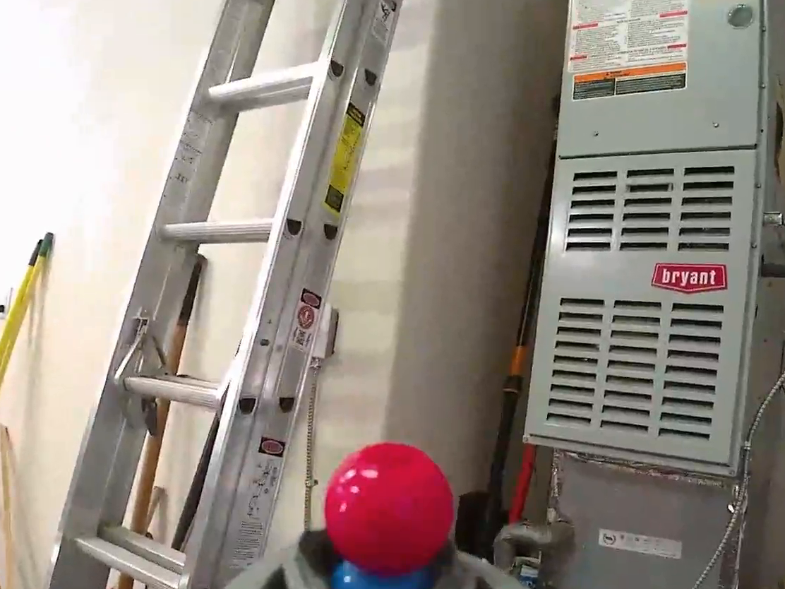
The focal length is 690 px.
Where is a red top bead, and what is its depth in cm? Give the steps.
Location: (385, 496)
Edges: (388, 443), (388, 575)
Span in pixels = 575 - 443 = 132 px
Physical span: about 2.0 cm
Distance = focal length * physical span / span in pixels = 690 * 2.0 / 132 = 10.5 cm
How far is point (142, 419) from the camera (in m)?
1.33
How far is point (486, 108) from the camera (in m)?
1.56
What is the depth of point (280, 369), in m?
1.12
